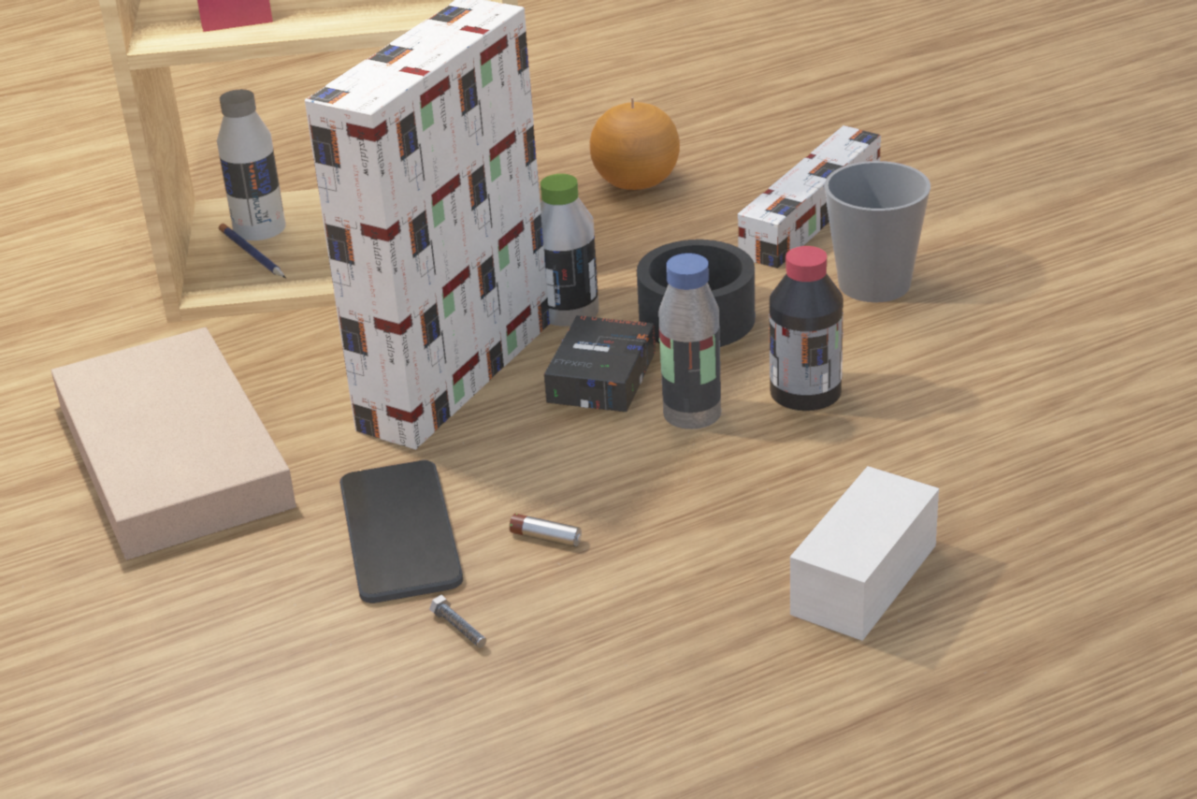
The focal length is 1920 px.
Q1. Let me know whether the spot at x=519, y=71 is farther from the camera than 3 m. (yes/no)
A1. no

Q2. What depth does the camera see the spot at x=488, y=61 at? Answer in a sentence.
A2. Relative to the camera, the spot at x=488, y=61 sits at a depth of 1.40 m.

Q3. What's farther from the viewpoint: the block at x=863, y=552 or the spot at x=882, y=247? Answer in a sentence.
A3. Of the block at x=863, y=552 and the spot at x=882, y=247, the one with the larger depth is the spot at x=882, y=247.

Q4. depth from camera for the bolt at x=456, y=620
Answer in a sentence.
A4. In camera coordinates, the bolt at x=456, y=620 has a depth of 1.26 m.

Q5. Find out if the bottle at x=806, y=334 is farther than 3 m from the camera
(yes/no)
A5. no

Q6. Tell me the distance between the camera and the spot at x=123, y=593. Answer in a sentence.
A6. The camera sees the spot at x=123, y=593 at a depth of 1.32 m.

Q7. I'd like the distance from the camera to the spot at x=351, y=638. Answer in a sentence.
A7. In camera coordinates, the spot at x=351, y=638 has a depth of 1.27 m.

